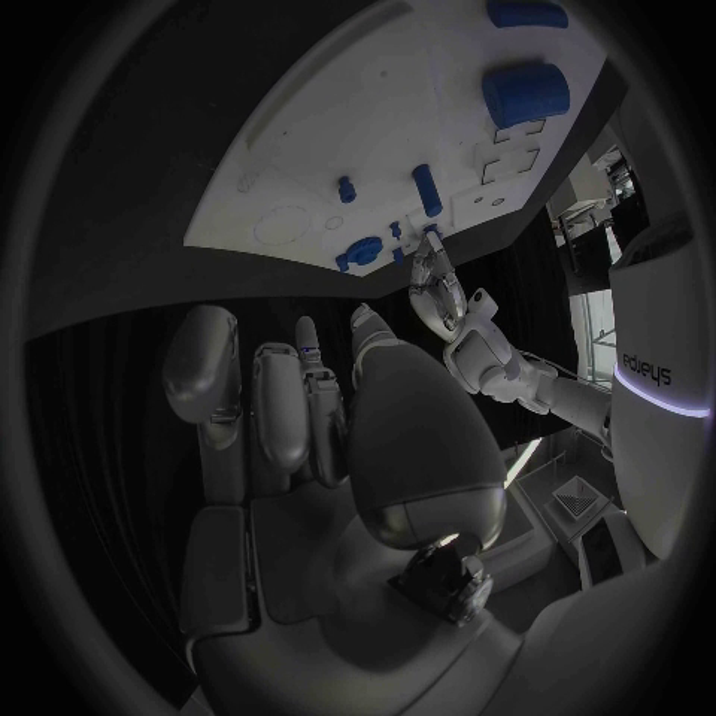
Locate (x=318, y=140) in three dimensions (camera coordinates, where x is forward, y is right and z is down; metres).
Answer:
(0.097, -0.021, -0.110)

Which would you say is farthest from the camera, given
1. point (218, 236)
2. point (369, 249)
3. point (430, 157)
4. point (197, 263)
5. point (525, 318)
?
point (525, 318)

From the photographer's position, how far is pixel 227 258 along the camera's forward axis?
207 millimetres

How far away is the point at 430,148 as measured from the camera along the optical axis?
0.400 feet

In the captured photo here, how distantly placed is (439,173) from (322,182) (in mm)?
116

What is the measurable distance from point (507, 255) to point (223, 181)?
173.0 cm

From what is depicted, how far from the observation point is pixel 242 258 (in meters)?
0.222

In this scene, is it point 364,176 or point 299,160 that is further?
point 364,176

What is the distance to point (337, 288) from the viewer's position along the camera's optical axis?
1.669 ft

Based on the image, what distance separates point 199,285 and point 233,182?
17.2 centimetres

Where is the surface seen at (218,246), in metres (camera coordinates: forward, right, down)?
(0.171, -0.141, -0.093)

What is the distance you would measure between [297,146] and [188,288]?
234 mm

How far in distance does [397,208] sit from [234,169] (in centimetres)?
19.6

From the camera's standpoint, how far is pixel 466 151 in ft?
0.462

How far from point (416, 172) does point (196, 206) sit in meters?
0.192

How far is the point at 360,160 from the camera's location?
123 millimetres

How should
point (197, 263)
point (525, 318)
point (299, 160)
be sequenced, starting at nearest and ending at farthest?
1. point (299, 160)
2. point (197, 263)
3. point (525, 318)

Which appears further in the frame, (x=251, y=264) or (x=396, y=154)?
(x=251, y=264)

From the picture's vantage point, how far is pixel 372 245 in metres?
0.292

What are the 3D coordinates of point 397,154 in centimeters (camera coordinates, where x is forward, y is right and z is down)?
(12.4, 3.6, -12.8)

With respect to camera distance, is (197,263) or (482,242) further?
(482,242)

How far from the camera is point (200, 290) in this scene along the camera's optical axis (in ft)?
0.784

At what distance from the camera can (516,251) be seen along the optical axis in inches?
42.04
